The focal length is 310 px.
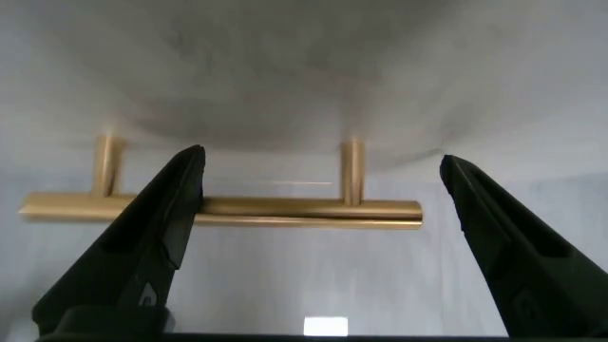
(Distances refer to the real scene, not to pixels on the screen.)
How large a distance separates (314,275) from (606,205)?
561 millimetres

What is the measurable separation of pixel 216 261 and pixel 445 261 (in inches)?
15.86

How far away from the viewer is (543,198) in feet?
1.87

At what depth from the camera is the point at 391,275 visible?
1.782 feet

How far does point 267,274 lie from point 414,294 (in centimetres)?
26.0

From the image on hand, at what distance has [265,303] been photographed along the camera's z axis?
527 mm

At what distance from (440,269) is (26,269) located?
70.7cm

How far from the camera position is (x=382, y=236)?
54.7 cm

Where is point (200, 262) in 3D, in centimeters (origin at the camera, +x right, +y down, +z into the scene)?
(-17.5, 15.7, 52.7)

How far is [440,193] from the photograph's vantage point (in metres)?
0.56

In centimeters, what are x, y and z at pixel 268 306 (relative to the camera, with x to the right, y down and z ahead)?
(-6.0, 23.2, 52.7)

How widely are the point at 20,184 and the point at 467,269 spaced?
31.22 inches

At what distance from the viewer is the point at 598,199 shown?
0.58 metres

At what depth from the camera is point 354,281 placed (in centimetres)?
53.9

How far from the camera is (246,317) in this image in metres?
0.52

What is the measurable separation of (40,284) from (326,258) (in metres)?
0.48

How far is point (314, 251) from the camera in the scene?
0.54m

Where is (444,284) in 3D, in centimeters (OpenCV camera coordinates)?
(25.0, 20.2, 54.7)
